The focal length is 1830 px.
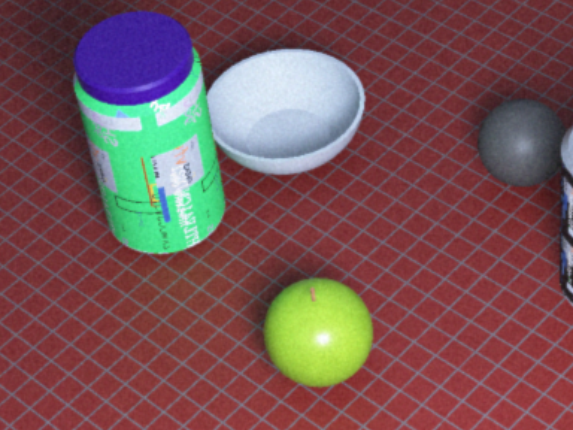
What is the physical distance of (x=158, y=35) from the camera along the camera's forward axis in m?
1.114

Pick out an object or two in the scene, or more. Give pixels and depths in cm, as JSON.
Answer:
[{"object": "ball", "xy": [521, 142], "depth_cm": 116.3}]

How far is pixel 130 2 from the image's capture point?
53.93 inches

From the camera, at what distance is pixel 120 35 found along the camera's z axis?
1.118 meters

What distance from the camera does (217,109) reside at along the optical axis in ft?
4.083

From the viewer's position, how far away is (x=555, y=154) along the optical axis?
1172 millimetres

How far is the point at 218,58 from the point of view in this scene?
1.317 m

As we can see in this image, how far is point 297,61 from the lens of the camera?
49.74 inches
